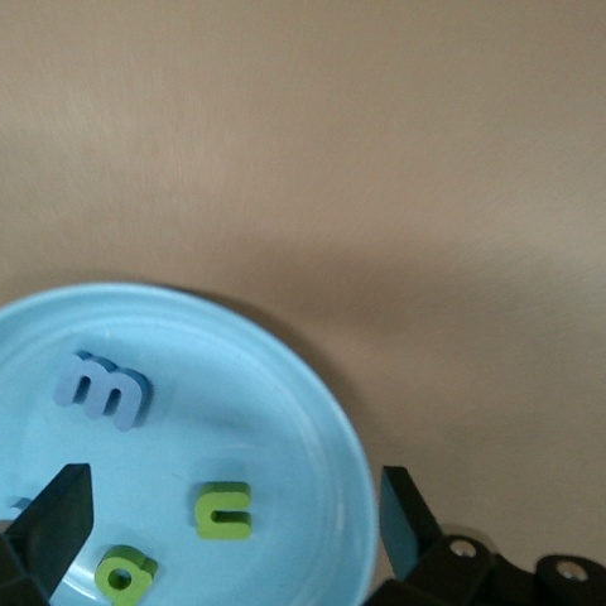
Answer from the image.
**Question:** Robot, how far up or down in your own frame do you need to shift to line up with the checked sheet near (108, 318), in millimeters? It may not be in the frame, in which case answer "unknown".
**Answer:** unknown

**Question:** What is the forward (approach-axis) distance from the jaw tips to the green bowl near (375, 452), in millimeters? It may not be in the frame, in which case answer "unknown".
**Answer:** unknown

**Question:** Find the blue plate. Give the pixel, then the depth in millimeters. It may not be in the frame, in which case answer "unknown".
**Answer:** (239, 379), 205 millimetres

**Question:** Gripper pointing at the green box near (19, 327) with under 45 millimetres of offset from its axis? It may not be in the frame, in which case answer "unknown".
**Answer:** unknown

